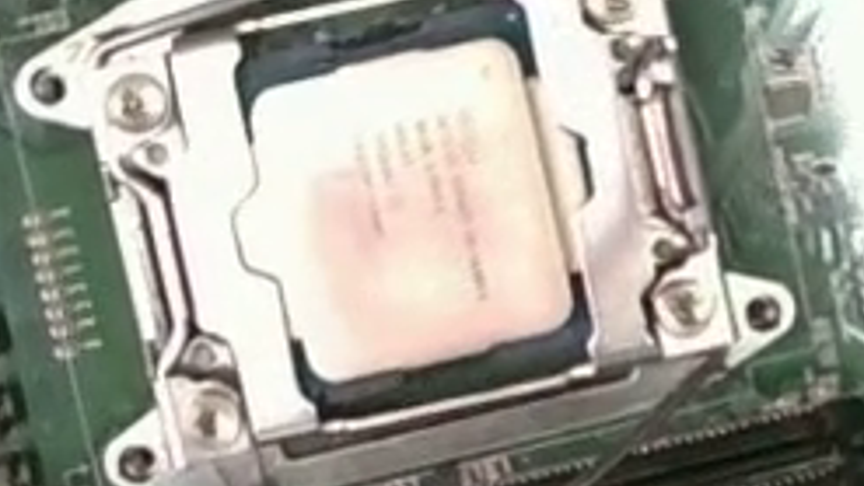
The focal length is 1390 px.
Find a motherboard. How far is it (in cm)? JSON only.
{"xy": [26, 159], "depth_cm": 19.9}
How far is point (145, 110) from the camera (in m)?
0.195
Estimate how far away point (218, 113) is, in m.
0.194
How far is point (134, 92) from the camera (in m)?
0.195
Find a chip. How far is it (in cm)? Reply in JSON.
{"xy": [400, 218], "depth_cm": 19.4}
